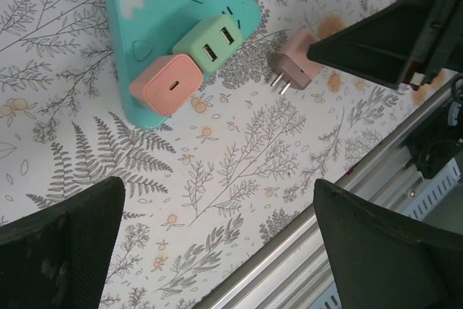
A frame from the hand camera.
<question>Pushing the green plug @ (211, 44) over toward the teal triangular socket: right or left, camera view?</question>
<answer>left</answer>
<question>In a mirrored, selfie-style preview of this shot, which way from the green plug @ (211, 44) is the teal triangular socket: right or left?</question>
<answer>right</answer>
